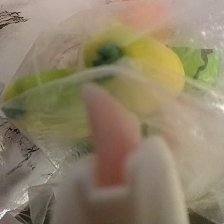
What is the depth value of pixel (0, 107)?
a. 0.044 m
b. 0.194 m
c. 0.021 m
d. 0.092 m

d

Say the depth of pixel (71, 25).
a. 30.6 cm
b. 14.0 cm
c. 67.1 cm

b

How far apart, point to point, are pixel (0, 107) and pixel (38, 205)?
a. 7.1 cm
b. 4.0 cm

a

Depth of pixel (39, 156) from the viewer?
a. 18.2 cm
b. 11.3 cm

b

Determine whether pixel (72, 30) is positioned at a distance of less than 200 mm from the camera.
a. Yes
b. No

a

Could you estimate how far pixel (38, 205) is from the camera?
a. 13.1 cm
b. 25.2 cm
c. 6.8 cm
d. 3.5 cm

c

